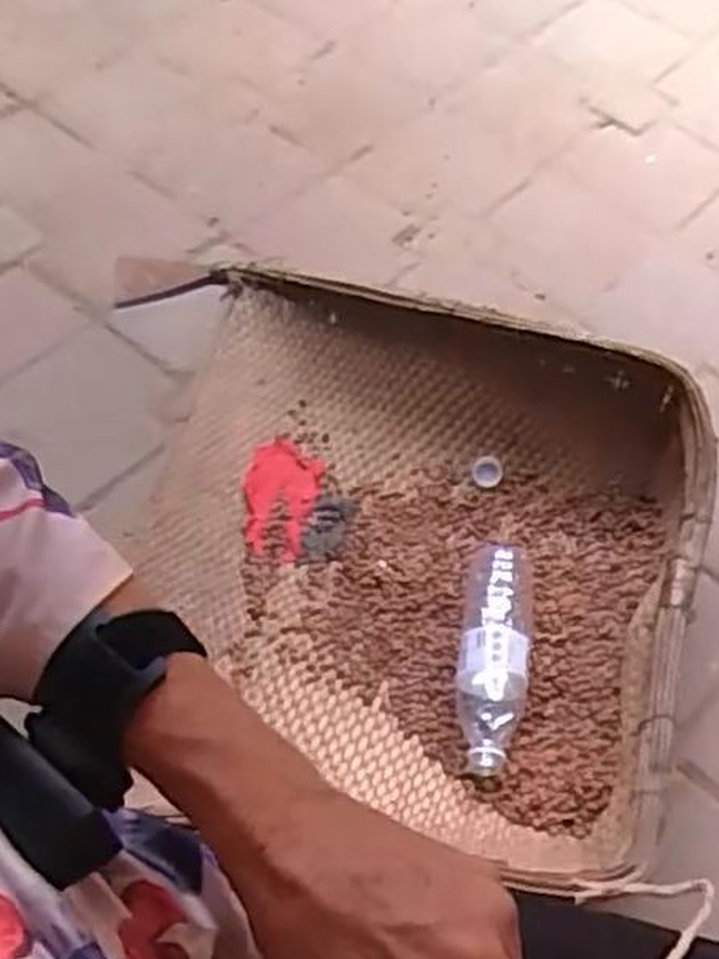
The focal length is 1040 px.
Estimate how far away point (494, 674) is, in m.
0.94
